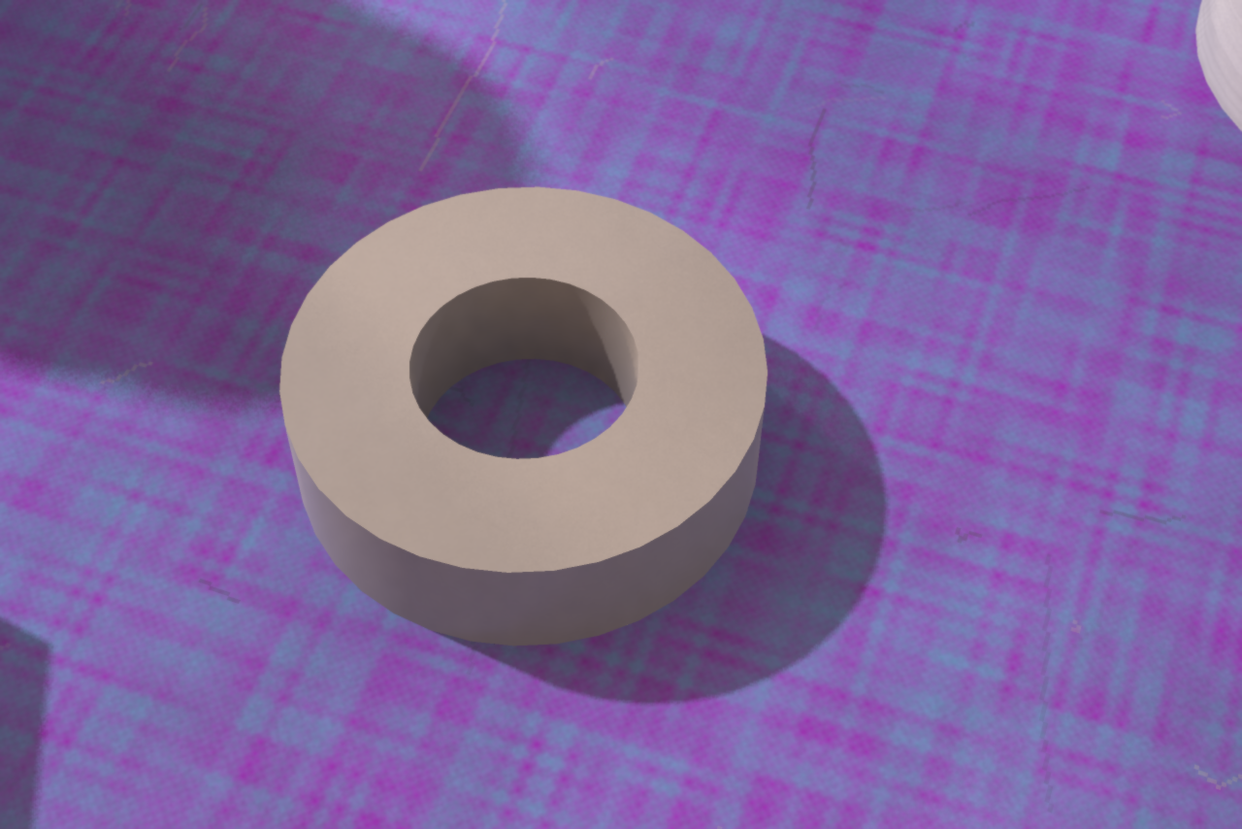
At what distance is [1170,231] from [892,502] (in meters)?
0.072

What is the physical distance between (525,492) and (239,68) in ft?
0.379

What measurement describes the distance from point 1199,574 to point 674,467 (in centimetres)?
7.7

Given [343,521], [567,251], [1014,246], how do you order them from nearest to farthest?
[343,521], [567,251], [1014,246]

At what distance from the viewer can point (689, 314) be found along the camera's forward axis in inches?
10.44

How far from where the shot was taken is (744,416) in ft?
0.835

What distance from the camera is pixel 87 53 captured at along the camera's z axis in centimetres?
32.4

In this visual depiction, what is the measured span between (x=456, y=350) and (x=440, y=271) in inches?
0.51

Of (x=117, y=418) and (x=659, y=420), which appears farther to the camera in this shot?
(x=117, y=418)

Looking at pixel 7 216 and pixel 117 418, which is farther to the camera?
pixel 7 216

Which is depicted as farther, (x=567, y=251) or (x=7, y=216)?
(x=7, y=216)

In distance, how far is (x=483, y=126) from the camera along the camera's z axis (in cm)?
31.4

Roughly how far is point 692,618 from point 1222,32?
141 millimetres

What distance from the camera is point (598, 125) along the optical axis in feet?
1.031

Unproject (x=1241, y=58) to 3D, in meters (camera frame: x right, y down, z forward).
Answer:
(0.102, -0.059, 0.308)

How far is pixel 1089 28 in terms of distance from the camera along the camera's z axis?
0.329m

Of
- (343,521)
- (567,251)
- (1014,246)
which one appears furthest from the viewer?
(1014,246)

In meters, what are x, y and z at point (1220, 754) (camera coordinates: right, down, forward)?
(0.079, 0.045, 0.246)

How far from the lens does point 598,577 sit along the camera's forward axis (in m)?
0.244

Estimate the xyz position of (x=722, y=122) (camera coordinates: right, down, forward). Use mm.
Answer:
(17, -49, 315)

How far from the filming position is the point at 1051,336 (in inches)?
11.33

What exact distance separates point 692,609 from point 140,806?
3.06 inches

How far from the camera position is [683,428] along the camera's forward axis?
253mm
